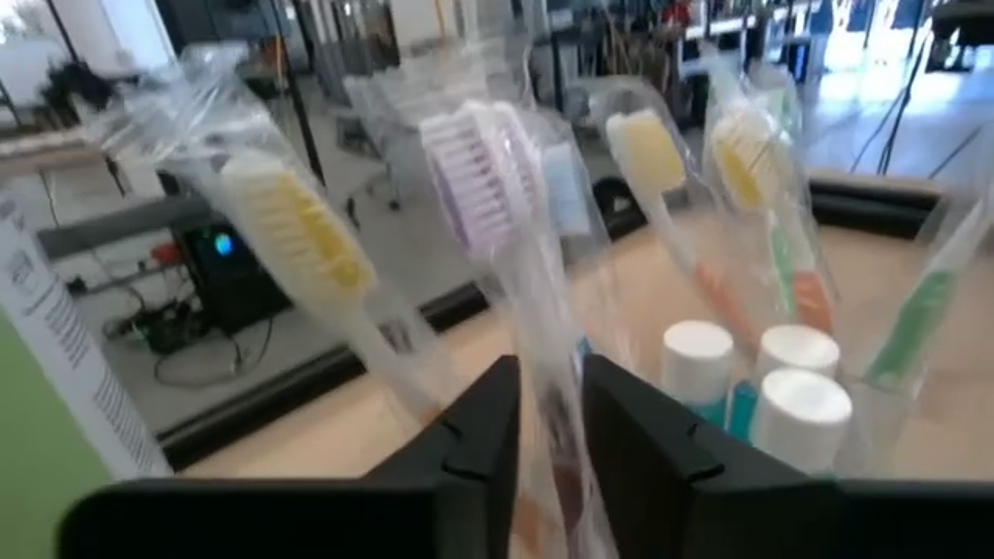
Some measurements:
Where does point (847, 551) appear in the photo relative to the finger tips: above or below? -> Below.
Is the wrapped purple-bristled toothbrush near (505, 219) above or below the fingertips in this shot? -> Above.
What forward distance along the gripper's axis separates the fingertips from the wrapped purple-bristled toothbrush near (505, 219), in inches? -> About 0.2 in.
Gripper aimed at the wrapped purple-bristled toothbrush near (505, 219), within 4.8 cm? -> Yes.
